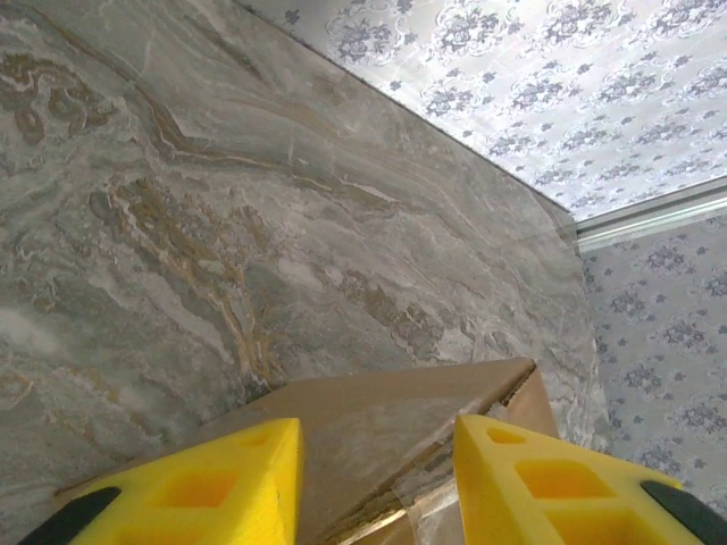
> depth from camera for the spot at pixel (506, 253)
Answer in centimetres. Just the number.
52.2
> Give me the difference in range between the spot at pixel (678, 151) and the spot at pixel (103, 419), the first being farther. Answer in centimetres. Just the number.
34.0
> How much farther away does the spot at pixel (498, 21) sit than the spot at pixel (33, 424) in centimetres? Just the number.
16.3
